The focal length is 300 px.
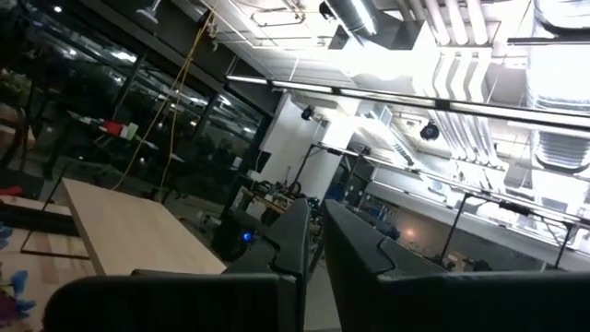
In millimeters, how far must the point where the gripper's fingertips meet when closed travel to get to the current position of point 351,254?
38

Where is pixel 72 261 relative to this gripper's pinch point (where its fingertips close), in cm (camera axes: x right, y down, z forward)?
(-43.7, 17.1, 46.3)

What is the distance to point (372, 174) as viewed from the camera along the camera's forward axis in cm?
493.9

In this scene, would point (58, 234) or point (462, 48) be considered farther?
point (462, 48)

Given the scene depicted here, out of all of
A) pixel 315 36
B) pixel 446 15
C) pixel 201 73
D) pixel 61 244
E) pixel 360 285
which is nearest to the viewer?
pixel 360 285

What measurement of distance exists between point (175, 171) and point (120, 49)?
183.6 centimetres

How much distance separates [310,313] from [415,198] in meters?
2.40

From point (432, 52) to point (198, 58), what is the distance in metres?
3.43

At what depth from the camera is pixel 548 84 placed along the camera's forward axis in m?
1.91

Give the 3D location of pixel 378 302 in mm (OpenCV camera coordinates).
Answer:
(16, 27, 57)

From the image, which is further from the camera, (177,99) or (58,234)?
(177,99)

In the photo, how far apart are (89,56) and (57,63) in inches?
14.37

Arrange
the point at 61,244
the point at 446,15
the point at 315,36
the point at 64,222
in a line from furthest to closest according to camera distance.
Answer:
the point at 315,36, the point at 446,15, the point at 64,222, the point at 61,244

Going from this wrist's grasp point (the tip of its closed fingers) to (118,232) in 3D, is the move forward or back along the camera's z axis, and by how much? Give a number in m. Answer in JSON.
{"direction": "forward", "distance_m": 0.312}

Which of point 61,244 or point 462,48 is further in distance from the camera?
point 462,48

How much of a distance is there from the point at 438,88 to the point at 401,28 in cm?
60.3

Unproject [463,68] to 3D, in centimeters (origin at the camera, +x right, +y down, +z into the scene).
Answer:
(134.1, -74.8, 235.1)

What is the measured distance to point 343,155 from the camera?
4.91 meters

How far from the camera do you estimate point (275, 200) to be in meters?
4.08

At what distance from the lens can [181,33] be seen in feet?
14.51

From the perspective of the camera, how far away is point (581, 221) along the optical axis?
126.43 inches

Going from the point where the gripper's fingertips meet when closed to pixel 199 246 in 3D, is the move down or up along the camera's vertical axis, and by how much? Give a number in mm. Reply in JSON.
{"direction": "down", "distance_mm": 127}

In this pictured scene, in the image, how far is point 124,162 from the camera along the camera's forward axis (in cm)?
405.8

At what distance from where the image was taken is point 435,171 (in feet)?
14.80

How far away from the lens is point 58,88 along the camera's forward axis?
3.75 meters

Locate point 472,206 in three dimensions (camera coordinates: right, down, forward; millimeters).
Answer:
(2465, 588, 4103)

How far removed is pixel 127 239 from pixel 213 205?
4.63m
